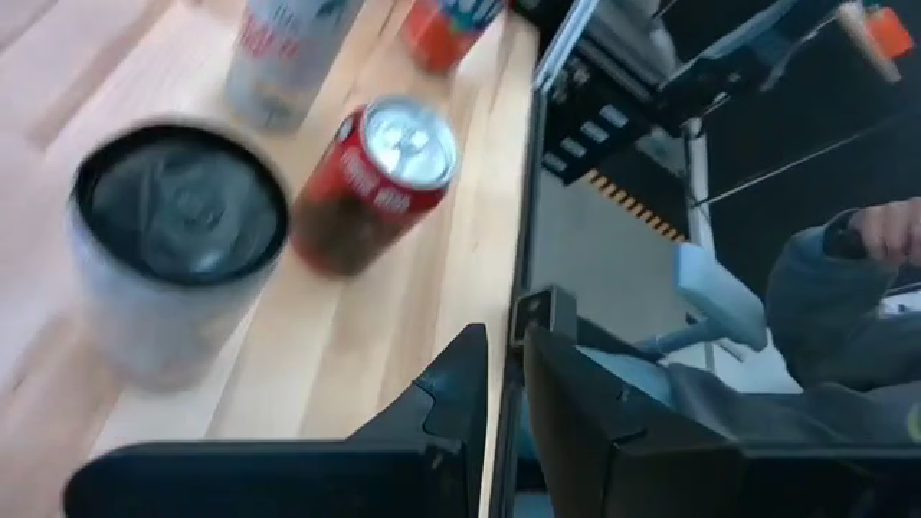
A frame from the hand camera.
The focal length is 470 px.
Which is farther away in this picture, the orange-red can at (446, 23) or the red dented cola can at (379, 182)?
the orange-red can
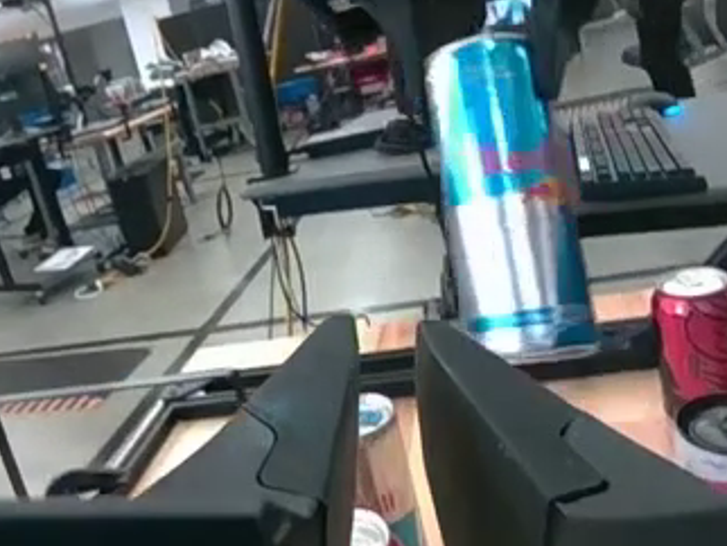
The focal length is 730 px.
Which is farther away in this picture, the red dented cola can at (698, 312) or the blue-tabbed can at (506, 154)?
the red dented cola can
